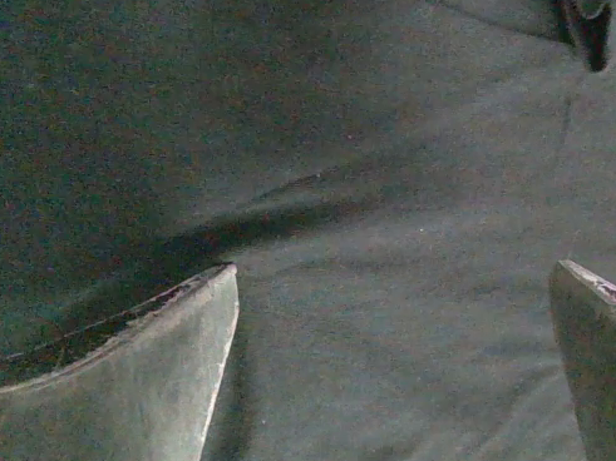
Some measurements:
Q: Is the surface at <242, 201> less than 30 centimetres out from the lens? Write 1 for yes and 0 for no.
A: 1
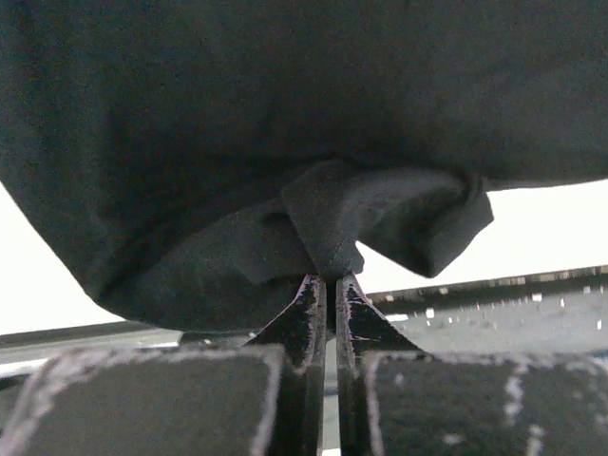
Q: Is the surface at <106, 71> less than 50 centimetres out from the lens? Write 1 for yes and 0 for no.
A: 1
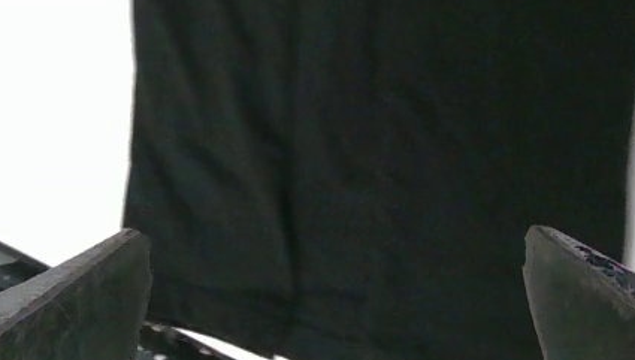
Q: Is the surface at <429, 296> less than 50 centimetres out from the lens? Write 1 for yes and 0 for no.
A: 1
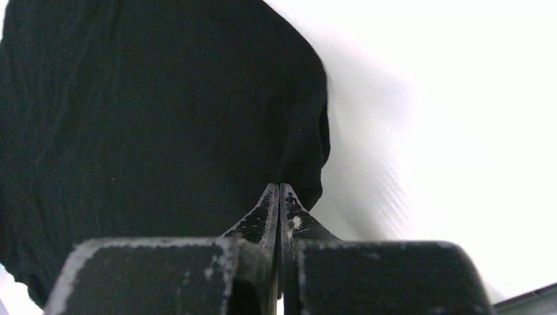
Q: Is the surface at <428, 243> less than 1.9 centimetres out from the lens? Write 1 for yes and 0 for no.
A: 0
